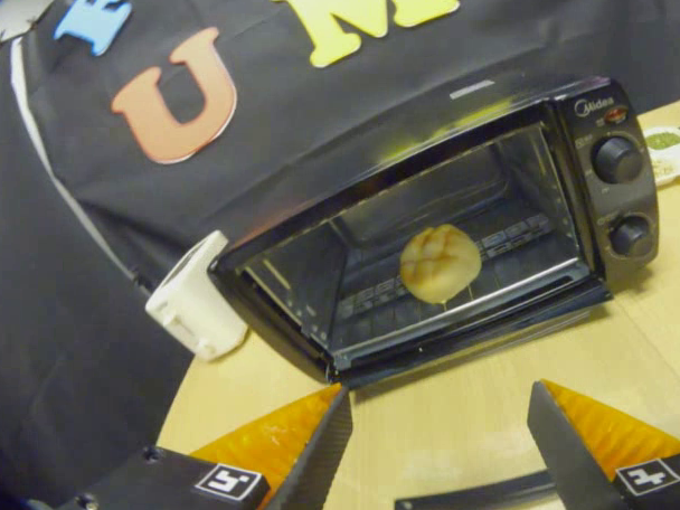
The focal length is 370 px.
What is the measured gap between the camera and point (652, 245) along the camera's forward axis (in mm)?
211

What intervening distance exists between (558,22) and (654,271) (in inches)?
27.83

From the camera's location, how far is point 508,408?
0.761 feet

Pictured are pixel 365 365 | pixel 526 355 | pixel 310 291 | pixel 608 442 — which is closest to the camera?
pixel 608 442

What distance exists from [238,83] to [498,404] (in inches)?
33.11

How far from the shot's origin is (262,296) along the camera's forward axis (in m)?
0.306

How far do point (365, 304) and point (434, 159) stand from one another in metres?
0.210

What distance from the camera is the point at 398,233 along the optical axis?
1.622ft

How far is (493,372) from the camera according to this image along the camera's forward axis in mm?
268

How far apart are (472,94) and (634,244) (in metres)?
0.611

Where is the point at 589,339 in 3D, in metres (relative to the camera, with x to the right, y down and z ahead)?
(0.198, 0.081, 0.233)

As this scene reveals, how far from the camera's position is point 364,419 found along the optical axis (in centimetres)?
30.8

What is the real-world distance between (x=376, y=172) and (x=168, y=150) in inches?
30.29

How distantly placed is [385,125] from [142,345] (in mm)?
843

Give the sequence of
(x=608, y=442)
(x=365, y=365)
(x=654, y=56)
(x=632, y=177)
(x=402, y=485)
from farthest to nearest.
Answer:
(x=654, y=56), (x=365, y=365), (x=402, y=485), (x=632, y=177), (x=608, y=442)

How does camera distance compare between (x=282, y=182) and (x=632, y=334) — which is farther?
(x=282, y=182)

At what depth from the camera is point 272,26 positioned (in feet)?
2.179

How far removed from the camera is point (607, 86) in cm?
16.0

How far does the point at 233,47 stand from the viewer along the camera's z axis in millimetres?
689

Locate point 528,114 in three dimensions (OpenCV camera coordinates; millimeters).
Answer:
(113, -102, 187)

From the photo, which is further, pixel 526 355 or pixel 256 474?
pixel 526 355

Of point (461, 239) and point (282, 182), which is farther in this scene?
point (282, 182)

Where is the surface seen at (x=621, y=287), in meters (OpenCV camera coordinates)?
(0.247, 0.036, 0.248)
